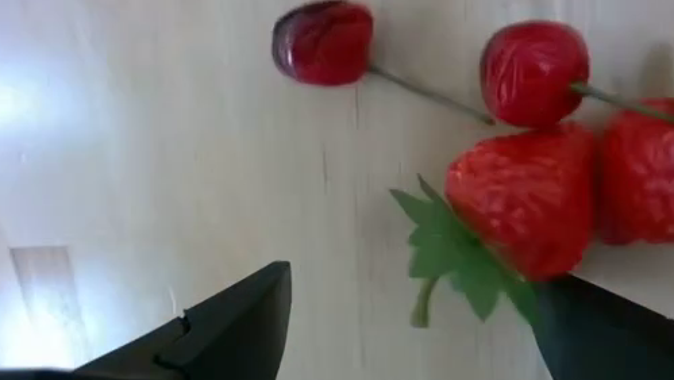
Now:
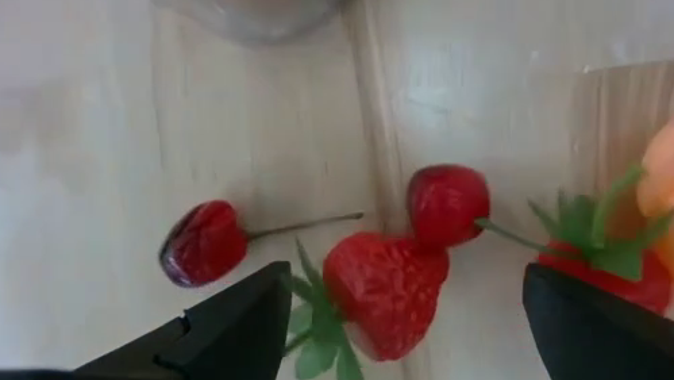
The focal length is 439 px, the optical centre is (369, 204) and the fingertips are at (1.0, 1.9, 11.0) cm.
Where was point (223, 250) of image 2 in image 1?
[345, 62]
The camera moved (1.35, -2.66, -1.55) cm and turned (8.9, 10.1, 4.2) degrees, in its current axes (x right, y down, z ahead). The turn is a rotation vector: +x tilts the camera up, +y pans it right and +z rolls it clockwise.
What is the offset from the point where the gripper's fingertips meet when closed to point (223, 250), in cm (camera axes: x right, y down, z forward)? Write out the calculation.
Same point in image 1: (345, 62)
Lens distortion: small
Corrected for the turn = (345, 62) rotated by (-8.9, -10.1, -4.2) degrees = (260, 137)
Disparity in y = 137 − 250 = -113 px
Pixels from centre = 137 − 204 = -67 px
Depth = (focal length × move down − pixels from centre × move ahead) / disparity = (439 × (-2.66) − (-67) × (-1.55)) / (-113) = (-1167.74 − 103.85) / (-113) = -1271.59 / (-113) = 11.3 cm
Right of the camera = (x − centre x) × depth / focal length = (223 − 369) × 11.3 / 439 = -3.8 cm
Down from the camera = (y − centre y) × depth / focal length = (250 − 204) × 11.3 / 439 = 1.2 cm
Offset = (right, down, depth) − fingertips = (-3.8, 1.2, 11.3) − (1.0, 1.9, 11.0) = (-4.8, -0.7, 0.3) cm
Between the fingers? maybe
